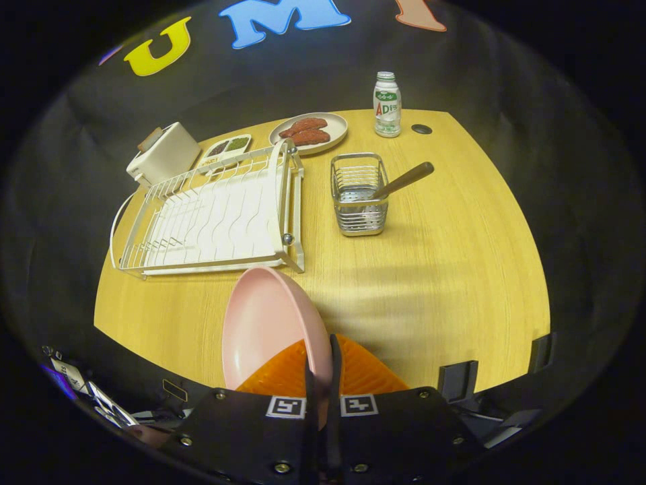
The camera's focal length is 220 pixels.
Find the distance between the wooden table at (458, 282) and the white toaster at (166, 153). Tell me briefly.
Straight line: 730 mm.
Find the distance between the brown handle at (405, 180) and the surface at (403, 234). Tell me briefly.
Straight line: 136 mm.
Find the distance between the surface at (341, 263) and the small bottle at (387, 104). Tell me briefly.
Straight line: 384 mm.
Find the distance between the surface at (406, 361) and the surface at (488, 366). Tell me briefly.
Straight line: 122 mm.
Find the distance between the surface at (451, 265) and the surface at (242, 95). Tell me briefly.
Straight line: 758 mm.
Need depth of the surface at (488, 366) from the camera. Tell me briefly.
179 mm from the camera.
